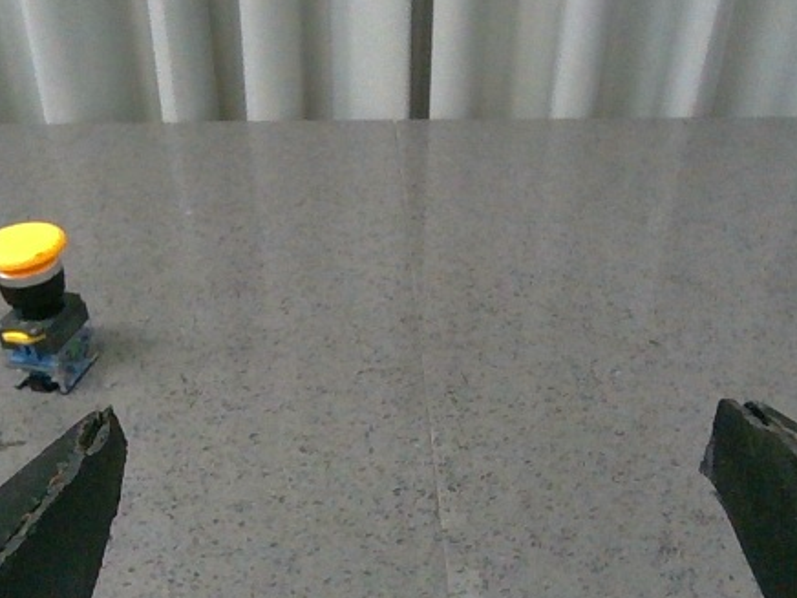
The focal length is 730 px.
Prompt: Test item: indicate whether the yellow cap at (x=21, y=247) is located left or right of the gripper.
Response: left

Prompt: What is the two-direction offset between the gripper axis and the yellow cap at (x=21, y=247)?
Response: 0.150 meters left, 0.087 meters down

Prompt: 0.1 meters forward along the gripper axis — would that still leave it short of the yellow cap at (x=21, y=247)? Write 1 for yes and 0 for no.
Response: 1

